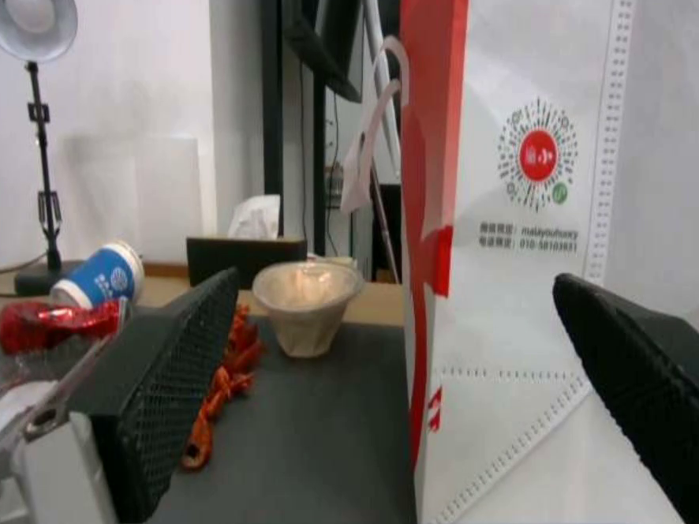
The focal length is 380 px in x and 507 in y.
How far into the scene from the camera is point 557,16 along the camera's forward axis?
0.188 m

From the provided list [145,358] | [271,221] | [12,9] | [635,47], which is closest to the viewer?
[145,358]

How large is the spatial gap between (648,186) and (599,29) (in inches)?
2.56

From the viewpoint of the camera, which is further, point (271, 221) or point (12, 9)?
point (271, 221)

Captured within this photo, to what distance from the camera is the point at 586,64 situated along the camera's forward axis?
0.190 meters

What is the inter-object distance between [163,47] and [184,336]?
932mm

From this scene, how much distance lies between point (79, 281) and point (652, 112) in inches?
26.82

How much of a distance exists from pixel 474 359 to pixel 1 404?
46.5 centimetres

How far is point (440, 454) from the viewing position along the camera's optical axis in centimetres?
22.3

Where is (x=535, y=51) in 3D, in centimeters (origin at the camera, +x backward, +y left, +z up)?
(-19.0, -9.5, 8.0)

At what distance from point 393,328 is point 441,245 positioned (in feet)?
1.357

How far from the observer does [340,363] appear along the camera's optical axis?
50.0 cm

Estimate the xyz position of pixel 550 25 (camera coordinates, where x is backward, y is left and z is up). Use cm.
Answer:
(-18.8, -10.1, 9.0)

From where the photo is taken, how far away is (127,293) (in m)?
0.635

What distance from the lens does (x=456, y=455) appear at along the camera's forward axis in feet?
0.728

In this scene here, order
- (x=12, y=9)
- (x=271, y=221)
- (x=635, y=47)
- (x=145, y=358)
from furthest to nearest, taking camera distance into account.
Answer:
1. (x=271, y=221)
2. (x=12, y=9)
3. (x=635, y=47)
4. (x=145, y=358)

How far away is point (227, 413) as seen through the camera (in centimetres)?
39.1

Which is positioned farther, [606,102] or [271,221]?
[271,221]

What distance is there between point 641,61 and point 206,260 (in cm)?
75.4

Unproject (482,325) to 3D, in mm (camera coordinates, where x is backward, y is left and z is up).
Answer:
(-210, -74, -27)

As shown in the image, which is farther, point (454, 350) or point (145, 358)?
point (454, 350)

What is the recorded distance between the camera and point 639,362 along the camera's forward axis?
0.083 metres

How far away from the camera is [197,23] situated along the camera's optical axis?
836 mm
